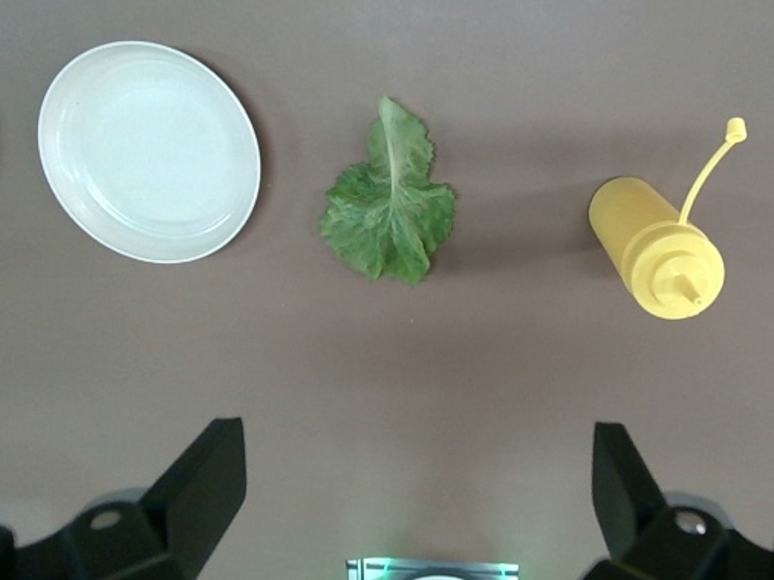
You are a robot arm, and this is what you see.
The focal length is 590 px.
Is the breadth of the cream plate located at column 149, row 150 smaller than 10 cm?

No.

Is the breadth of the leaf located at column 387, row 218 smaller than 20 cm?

Yes.

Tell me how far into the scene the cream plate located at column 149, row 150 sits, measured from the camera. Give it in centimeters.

Approximately 53.7 cm.

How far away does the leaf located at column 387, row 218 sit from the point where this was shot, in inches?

The camera is 21.1 in from the leaf located at column 387, row 218.

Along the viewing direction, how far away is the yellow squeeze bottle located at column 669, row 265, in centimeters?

Its depth is about 30.7 cm.

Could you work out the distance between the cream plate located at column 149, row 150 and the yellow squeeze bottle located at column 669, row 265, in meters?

Looks like 0.464 m.

